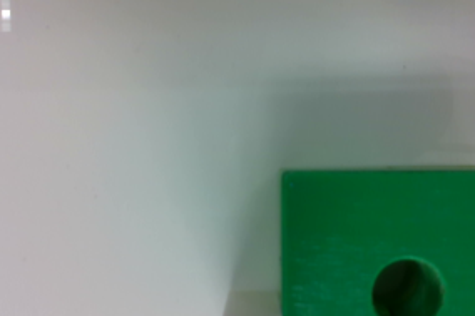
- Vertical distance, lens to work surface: 15 cm.
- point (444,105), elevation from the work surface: 0 cm.
